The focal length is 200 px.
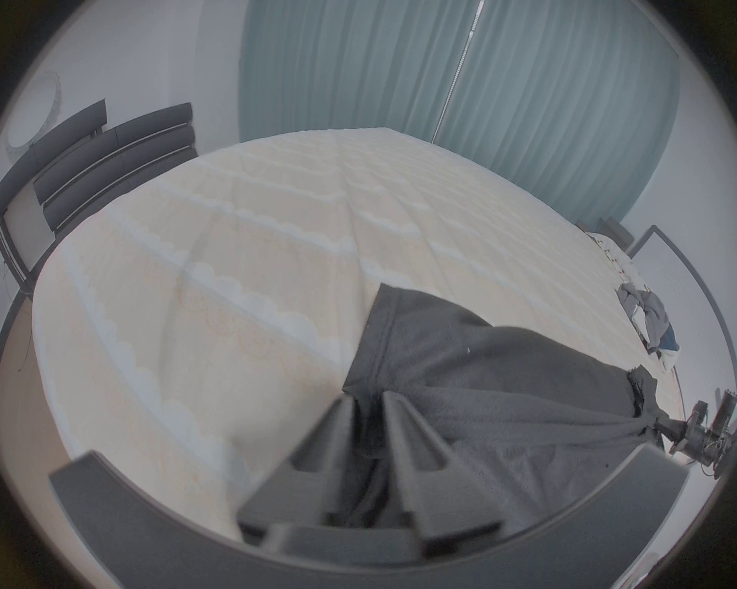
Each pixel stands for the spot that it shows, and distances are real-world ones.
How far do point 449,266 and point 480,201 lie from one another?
289mm

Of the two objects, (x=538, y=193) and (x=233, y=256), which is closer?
(x=233, y=256)

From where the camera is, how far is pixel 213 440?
0.062 metres

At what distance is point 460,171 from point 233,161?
0.617 m

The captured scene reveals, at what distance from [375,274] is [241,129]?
217.3 centimetres

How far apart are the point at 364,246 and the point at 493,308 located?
0.128 m

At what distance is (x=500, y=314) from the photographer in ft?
0.516

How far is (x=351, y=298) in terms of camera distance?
5.17 inches

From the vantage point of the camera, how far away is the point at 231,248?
137mm

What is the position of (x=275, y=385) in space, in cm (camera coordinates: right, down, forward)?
(-4.4, 4.4, 8.6)

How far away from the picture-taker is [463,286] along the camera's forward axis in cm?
16.8

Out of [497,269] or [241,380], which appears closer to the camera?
[241,380]

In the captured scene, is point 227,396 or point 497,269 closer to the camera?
point 227,396

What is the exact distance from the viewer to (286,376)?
0.090 m

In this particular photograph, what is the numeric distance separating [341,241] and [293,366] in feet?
0.363

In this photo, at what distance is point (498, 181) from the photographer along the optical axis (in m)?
0.705

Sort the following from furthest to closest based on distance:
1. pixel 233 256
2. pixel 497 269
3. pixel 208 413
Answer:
pixel 497 269
pixel 233 256
pixel 208 413

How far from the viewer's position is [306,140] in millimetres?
395

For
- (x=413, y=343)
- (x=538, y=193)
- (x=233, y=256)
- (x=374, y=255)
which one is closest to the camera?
(x=413, y=343)

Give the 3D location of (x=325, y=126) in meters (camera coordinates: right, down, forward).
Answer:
(-0.303, -1.237, 1.178)

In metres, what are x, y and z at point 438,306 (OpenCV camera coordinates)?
(0.049, 0.008, 0.130)

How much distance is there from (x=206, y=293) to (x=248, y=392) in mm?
72

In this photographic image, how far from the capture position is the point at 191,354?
3.23 inches
